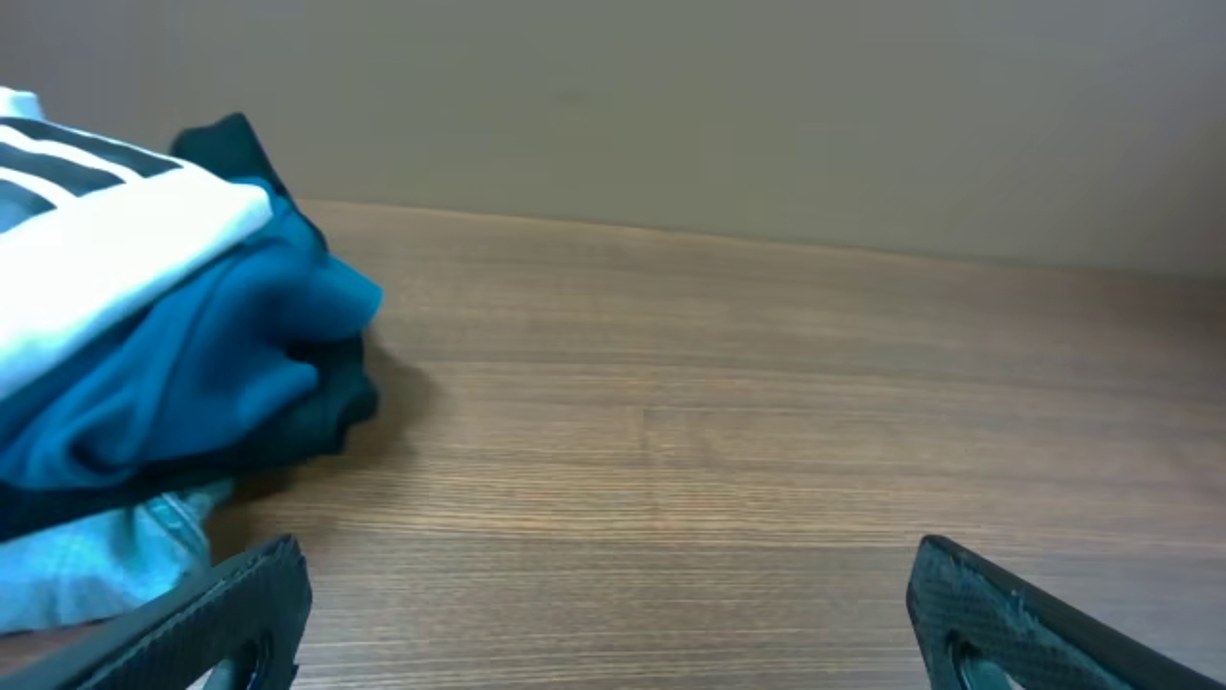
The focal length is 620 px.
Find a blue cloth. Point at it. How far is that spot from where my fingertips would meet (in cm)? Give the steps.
Where the fingertips would meet: pixel (607, 567), depth ~ 9.5 cm
Blue cloth: pixel (188, 374), depth ~ 23.3 cm
Ahead = object depth - fingertip depth = 23.3 - 9.5 = 13.8 cm
Right of the fingertips ~ -15.9 cm
Down from the fingertips ~ -2.3 cm
Straight-line distance = sqrt(ahead**2 + right**2 + down**2) = sqrt(13.8**2 + (-15.9)**2 + (-2.3)**2) = 21.2 cm
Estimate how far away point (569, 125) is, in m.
0.561
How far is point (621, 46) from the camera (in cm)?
52.4
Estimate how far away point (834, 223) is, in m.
0.638
